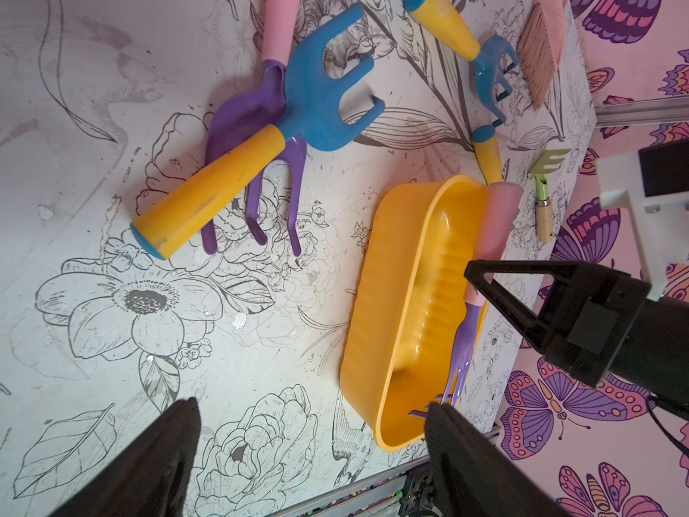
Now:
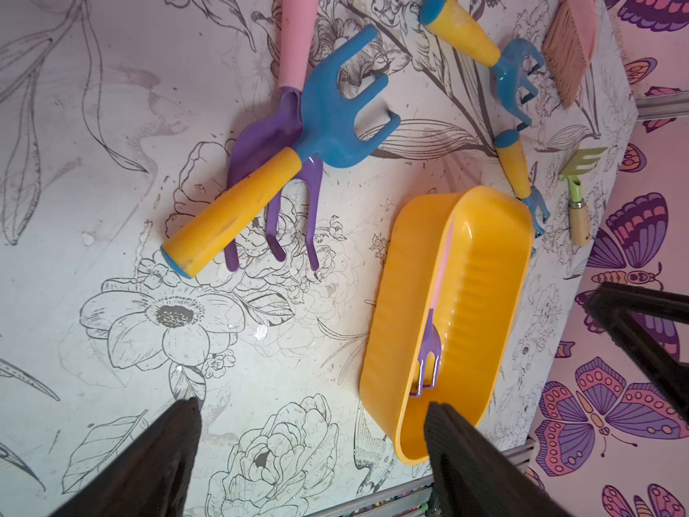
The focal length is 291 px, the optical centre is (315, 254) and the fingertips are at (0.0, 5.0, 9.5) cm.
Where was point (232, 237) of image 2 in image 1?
[210, 217]
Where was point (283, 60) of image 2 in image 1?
[267, 32]
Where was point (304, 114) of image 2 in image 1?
[288, 91]
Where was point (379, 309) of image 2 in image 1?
[360, 298]
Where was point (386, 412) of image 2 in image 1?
[366, 402]
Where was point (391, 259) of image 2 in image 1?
[372, 247]
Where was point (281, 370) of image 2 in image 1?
[260, 360]
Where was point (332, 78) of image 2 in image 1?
[317, 56]
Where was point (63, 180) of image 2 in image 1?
[15, 144]
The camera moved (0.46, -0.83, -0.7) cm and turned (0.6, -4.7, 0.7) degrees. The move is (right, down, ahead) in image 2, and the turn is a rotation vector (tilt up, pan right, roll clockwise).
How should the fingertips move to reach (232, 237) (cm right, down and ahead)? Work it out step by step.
Same point in image 1: (210, 217)
Lens distortion: small
With the camera's turn undone = (210, 217) rotated by (-0.6, 4.7, -0.7) degrees = (236, 222)
Disparity in y = 222 - 237 = -15 px
Pixels from centre = 222 - 254 = -32 px
Depth = (focal length * move down - pixels from centre * move ahead) / disparity = (291 * (-0.83) - (-32) * (-0.7)) / (-15) = (-241.53 - 22.4) / (-15) = -263.93 / (-15) = 17.6 cm
Right of the camera = (x - centre x) * depth / focal length = (232 - 315) * 17.6 / 291 = -5.0 cm
Down from the camera = (y - centre y) * depth / focal length = (237 - 254) * 17.6 / 291 = -1.0 cm
Offset = (right, down, depth) - fingertips = (-5.0, -1.0, 17.6) - (0.0, 5.0, 9.5) = (-5.0, -6.0, 8.1) cm
Between the fingers? no
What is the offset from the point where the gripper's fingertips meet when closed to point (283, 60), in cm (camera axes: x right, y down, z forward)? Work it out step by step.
Same point in image 1: (267, 32)
Lens distortion: small
With the camera's turn undone = (267, 32) rotated by (-0.6, 4.7, -0.7) degrees = (289, 39)
Disparity in y = 39 - 60 = -21 px
Pixels from centre = 39 - 254 = -215 px
Depth = (focal length * move down - pixels from centre * move ahead) / disparity = (291 * (-0.83) - (-215) * (-0.7)) / (-21) = (-241.53 - 150.5) / (-21) = -392.03 / (-21) = 18.7 cm
Right of the camera ≈ -2.0 cm
Down from the camera ≈ -11.7 cm
Offset = (right, down, depth) - fingertips = (-2.0, -11.7, 18.7) - (0.0, 5.0, 9.5) = (-2.0, -16.7, 9.2) cm
Between the fingers? no
